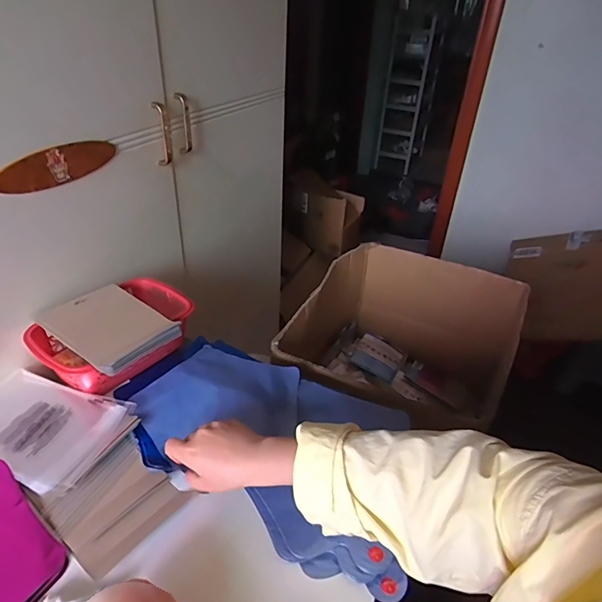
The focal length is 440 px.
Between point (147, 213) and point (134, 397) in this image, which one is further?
point (147, 213)

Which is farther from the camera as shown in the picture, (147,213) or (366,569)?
(147,213)

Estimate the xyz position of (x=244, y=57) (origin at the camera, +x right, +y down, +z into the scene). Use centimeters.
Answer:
(-15.7, -67.8, 122.0)

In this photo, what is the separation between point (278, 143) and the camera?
1305 mm

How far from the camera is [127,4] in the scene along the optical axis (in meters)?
0.68

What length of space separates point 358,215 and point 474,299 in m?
1.09

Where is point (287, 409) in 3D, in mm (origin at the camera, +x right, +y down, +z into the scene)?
(-19, 152, 614)

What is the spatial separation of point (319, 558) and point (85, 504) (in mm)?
269

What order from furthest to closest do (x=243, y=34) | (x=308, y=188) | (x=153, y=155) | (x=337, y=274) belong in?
1. (x=308, y=188)
2. (x=243, y=34)
3. (x=337, y=274)
4. (x=153, y=155)

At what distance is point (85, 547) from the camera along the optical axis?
45.4 centimetres

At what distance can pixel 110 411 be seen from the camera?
1.897 feet

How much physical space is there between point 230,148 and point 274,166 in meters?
0.15

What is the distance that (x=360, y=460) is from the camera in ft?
1.34

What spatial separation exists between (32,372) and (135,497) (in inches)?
10.82

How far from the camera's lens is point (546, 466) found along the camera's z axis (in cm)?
34.3

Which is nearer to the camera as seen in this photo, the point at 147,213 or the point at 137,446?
the point at 137,446

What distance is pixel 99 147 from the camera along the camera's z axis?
2.106 feet

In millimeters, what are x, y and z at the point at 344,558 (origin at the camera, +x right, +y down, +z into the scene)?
(46, 270, 458)

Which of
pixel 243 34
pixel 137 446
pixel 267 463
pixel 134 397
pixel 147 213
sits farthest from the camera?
pixel 243 34

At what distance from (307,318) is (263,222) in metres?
0.69

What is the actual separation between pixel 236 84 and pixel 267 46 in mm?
209

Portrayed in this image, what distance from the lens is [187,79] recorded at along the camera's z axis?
1.35m

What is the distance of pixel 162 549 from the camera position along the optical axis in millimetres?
461
